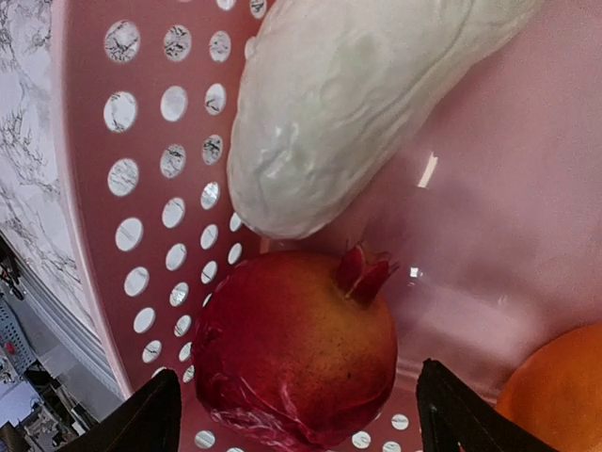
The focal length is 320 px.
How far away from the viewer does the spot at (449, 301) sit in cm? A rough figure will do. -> Maybe 12cm.
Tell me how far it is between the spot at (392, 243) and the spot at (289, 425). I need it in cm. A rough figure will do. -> I get 7cm.
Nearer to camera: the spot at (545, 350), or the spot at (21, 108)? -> Going with the spot at (545, 350).
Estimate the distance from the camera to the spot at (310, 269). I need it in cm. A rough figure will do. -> Looks like 10cm.
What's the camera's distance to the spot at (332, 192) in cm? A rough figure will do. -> It's 7cm away.
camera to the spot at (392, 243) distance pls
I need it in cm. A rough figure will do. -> 12cm or so.
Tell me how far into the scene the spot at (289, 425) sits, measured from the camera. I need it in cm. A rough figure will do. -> The spot at (289, 425) sits about 8cm away.
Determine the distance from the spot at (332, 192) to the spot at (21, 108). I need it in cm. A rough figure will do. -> About 31cm apart.
